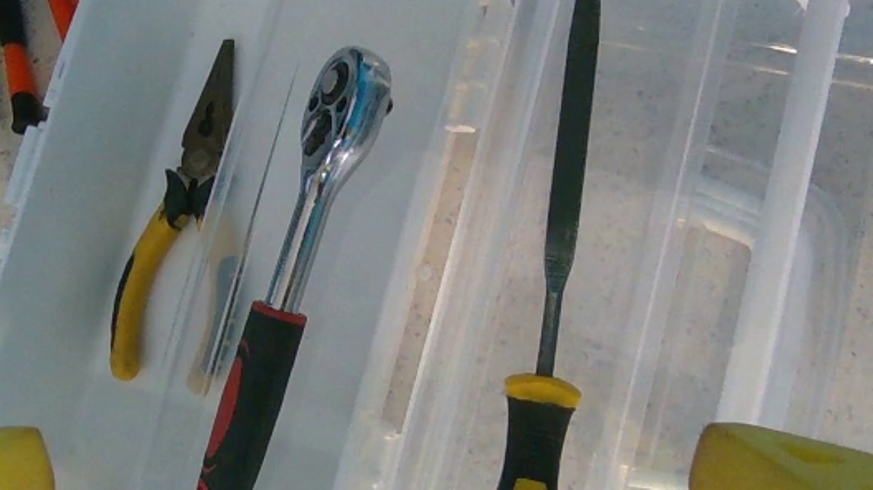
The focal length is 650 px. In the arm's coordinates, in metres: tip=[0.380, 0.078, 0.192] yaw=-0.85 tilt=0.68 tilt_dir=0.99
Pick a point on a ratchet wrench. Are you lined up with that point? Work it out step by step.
Ratchet wrench: pixel (250, 401)
Where the gripper would land, going straight down: (460, 384)
Offset right in the picture ≈ -0.055 m
Offset up in the picture ≈ 0.000 m
Picture right, in the arm's axes = (cos(yaw), sin(yaw)) = (cos(-0.85), sin(-0.85)) = (0.660, -0.751)
Picture up, in the arm's axes = (-sin(yaw), cos(yaw)) = (0.751, 0.660)
Move = offset right * picture right + offset up * picture up = -0.055 * (0.660, -0.751) + 0.000 * (0.751, 0.660) = (-0.036, 0.041) m
Goal = tip + move = (0.380, 0.078) + (-0.036, 0.041) = (0.344, 0.119) m
Distance to move = sqrt((-0.036)^2 + 0.041^2) = 0.055 m
Lined up (within 0.02 m)? 0.055 >= 0.02, so no
